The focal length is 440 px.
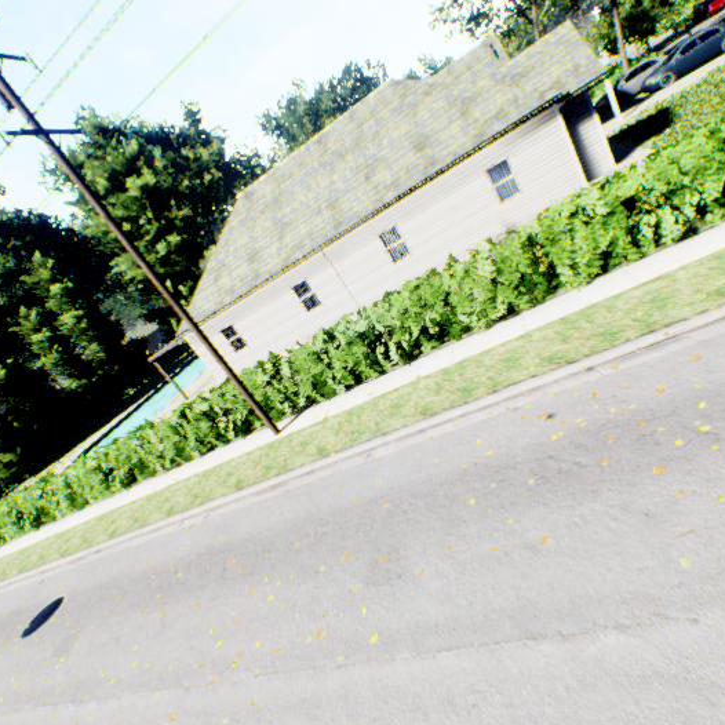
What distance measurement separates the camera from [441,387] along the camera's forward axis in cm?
946

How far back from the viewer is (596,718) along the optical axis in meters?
3.42

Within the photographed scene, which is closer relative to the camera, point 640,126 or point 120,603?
point 120,603

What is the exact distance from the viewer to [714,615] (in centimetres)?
356

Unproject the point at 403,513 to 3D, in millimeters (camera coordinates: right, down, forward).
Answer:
(642, 2367, 6839)

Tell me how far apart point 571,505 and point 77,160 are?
56467mm

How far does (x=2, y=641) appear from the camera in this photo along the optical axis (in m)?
11.3

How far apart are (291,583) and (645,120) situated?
25194 mm

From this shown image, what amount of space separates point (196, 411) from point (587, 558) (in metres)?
12.2

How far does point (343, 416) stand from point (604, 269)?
6865 millimetres

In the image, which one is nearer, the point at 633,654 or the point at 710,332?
the point at 633,654

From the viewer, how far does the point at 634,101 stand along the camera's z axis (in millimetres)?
27886

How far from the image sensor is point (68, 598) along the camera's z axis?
1130 cm

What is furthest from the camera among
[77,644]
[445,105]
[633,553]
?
[445,105]

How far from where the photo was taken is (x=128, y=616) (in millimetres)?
8811

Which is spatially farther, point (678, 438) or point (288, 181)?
point (288, 181)

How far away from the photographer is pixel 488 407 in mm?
8058

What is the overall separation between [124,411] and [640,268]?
137 feet

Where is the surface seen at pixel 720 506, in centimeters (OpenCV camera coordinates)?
(353, 142, 428)

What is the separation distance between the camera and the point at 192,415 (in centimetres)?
1412

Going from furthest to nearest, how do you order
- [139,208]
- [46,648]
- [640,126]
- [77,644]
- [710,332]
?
[139,208] → [640,126] → [46,648] → [77,644] → [710,332]

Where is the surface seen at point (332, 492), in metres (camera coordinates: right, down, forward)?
(-0.57, 2.54, 8.53)

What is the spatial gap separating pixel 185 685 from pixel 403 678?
3.69 meters
